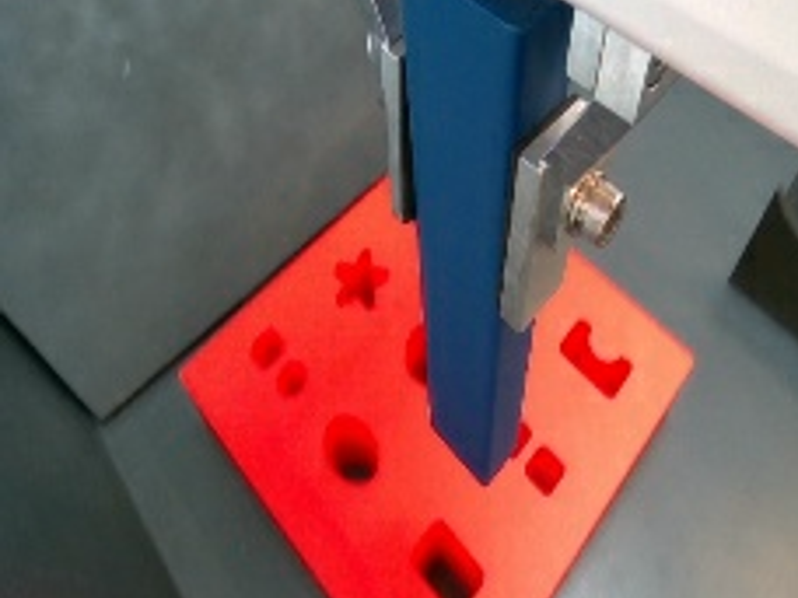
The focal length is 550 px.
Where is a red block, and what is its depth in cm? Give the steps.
Location: (316, 389)
Opposite edges: (265, 290), (573, 560)
Span in the image = sqrt((573 - 265)^2 + (560 - 290)^2) = 410 px
Physical span: about 22.8 cm
Depth = focal length * physical span / span in the image = 550 * 22.8 / 410 = 30.6 cm
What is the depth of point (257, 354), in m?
0.351
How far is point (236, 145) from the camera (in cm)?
40.5
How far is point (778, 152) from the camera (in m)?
0.490
